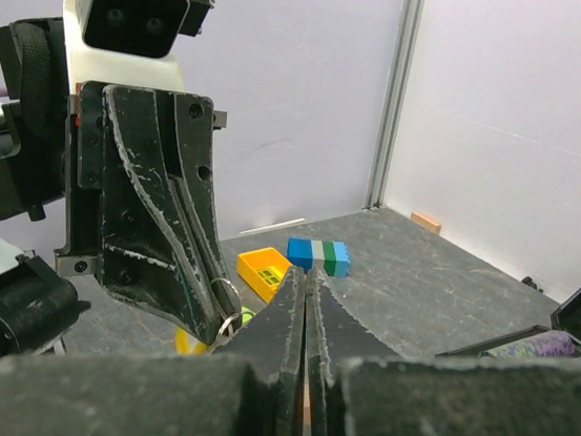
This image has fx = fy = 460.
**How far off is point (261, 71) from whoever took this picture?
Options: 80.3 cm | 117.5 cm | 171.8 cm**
80.3 cm

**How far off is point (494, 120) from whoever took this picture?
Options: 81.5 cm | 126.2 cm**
81.5 cm

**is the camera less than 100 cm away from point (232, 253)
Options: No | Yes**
Yes

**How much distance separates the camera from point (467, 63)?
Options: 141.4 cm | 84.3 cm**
84.3 cm

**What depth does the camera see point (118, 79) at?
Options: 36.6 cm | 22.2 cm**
22.2 cm

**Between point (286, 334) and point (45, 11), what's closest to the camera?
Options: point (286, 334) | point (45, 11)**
point (286, 334)

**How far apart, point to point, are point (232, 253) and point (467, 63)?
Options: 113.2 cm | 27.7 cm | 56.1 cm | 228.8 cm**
56.1 cm

